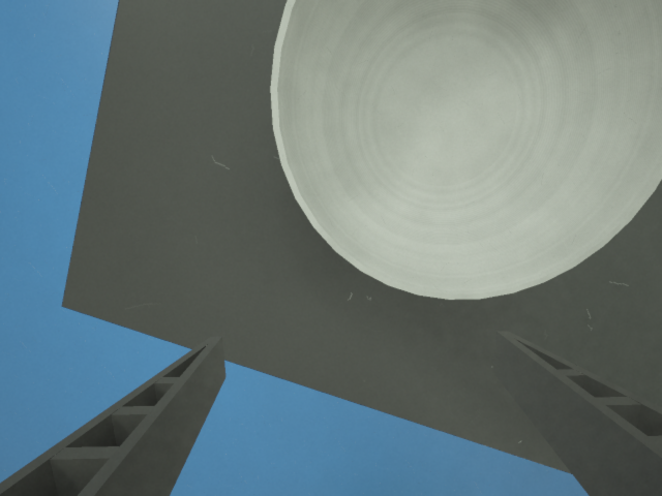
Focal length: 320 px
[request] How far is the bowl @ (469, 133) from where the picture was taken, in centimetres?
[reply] Close to 18.8 cm.
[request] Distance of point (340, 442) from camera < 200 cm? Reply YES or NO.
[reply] YES.
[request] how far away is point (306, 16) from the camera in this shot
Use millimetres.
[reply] 143 mm or so.
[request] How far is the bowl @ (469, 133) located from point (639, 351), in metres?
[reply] Somewhere around 0.203 m.
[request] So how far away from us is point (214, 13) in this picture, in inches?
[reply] I'd estimate 6.9 in.
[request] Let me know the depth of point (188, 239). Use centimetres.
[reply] 20.8 cm, roughly.
